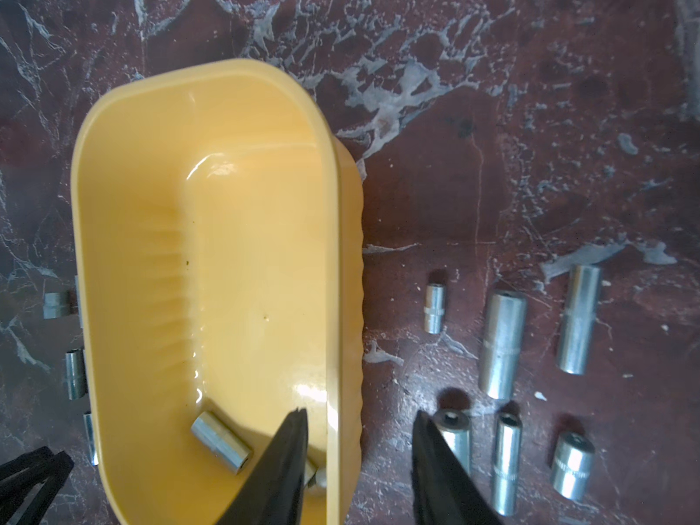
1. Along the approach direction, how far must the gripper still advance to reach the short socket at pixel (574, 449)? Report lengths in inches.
1.0in
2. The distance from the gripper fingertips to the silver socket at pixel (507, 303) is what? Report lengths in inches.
3.5in
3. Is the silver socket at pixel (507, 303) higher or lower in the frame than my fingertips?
higher
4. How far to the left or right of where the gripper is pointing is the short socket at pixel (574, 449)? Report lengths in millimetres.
102mm right
